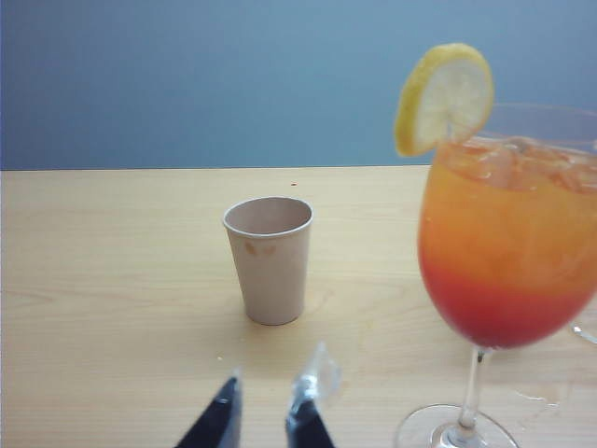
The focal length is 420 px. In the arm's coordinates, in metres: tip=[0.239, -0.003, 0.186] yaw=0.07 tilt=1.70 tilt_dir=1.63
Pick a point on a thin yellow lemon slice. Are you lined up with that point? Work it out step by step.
Thin yellow lemon slice: at (444, 98)
Where the gripper would land if lowered vertically: below the picture
Error right in the picture ≈ 0.065 m
Error up in the picture ≈ 0.102 m
Picture right, in the arm's axes = (cos(yaw), sin(yaw)) = (cos(0.07), sin(0.07)) = (0.998, 0.070)
Picture up, in the arm's axes = (-sin(yaw), cos(yaw)) = (-0.070, 0.998)
Move = error right × picture right + error up × picture up = 0.065 × (0.998, 0.070) + 0.102 × (-0.070, 0.998) = (0.058, 0.106) m
Goal = tip + move = (0.239, -0.003) + (0.058, 0.106) = (0.297, 0.103) m
Distance to move = √(0.058² + 0.106²) = 0.121 m
Lined up (within 0.02 m)? 0.121 ≥ 0.02, so no
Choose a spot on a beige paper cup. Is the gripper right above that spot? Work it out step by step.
Beige paper cup: at (270, 258)
Where the gripper would land if lowered vertically: below the picture
Error right in the picture ≈ -0.024 m
Error up in the picture ≈ 0.217 m
Picture right, in the arm's axes = (cos(yaw), sin(yaw)) = (cos(0.07), sin(0.07)) = (0.998, 0.070)
Picture up, in the arm's axes = (-sin(yaw), cos(yaw)) = (-0.070, 0.998)
Move = error right × picture right + error up × picture up = -0.024 × (0.998, 0.070) + 0.217 × (-0.070, 0.998) = (-0.039, 0.215) m
Goal = tip + move = (0.239, -0.003) + (-0.039, 0.215) = (0.200, 0.212) m
Distance to move = √((-0.039)² + 0.215²) = 0.219 m
Lined up (within 0.02 m)? 0.219 ≥ 0.02, so no
